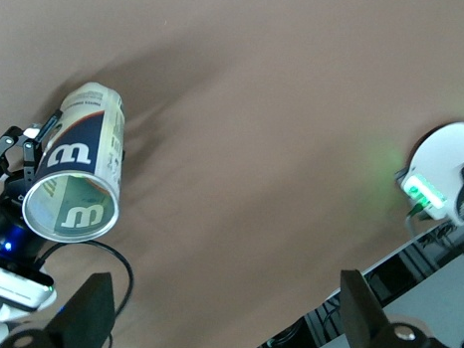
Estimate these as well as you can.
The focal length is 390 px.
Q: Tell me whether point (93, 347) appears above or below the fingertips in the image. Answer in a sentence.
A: Point (93, 347) appears below the fingertips in the image.
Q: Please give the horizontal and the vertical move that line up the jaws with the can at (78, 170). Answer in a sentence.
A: You'd go 13.5 cm left and 1.3 cm up.
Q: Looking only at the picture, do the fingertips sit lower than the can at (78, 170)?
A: Yes.
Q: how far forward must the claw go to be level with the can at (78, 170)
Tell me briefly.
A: Approximately 16.4 cm.
